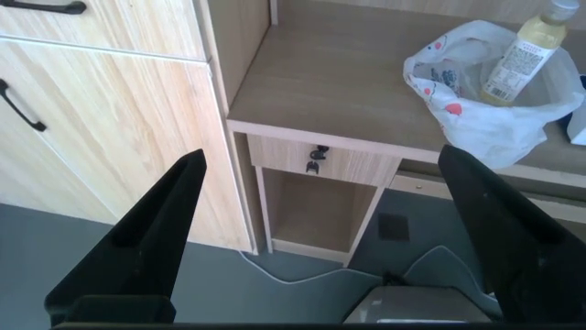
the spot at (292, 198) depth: 110.2 cm
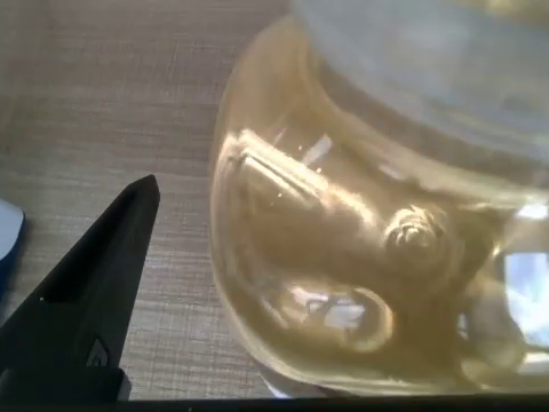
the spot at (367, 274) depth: 17.8 cm
